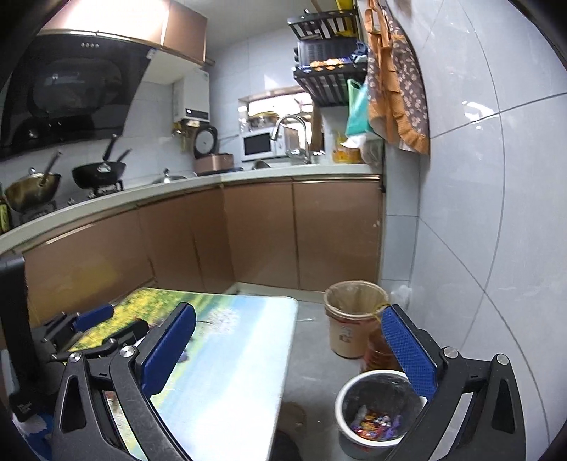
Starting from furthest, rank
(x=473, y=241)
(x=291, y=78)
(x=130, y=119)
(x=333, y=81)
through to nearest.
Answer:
(x=291, y=78) → (x=130, y=119) → (x=333, y=81) → (x=473, y=241)

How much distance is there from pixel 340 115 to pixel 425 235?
1144 mm

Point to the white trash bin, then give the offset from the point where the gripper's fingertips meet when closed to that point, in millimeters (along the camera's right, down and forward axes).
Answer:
(375, 415), offset (278, 520, 366)

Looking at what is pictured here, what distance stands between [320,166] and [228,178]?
0.543 m

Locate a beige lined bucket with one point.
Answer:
[352,315]

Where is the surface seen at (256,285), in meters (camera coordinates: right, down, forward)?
(-0.207, 0.290, 1.409)

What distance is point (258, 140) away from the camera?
1.624 m

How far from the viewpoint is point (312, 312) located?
122.1cm

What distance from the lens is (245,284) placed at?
4.720ft

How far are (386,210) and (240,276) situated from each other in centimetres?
100.0

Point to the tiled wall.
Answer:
(478,231)

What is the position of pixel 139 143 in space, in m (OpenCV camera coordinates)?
(-1.036, -0.681, 1.150)

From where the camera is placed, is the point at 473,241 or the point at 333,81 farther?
the point at 333,81

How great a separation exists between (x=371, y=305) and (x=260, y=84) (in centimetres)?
181.0

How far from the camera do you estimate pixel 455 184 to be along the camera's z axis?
0.400m

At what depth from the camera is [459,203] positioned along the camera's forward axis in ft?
1.253

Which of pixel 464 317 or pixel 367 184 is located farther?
pixel 367 184

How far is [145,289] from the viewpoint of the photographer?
0.649 meters

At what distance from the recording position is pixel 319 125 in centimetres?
146.5

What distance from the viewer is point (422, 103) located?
50.3 centimetres
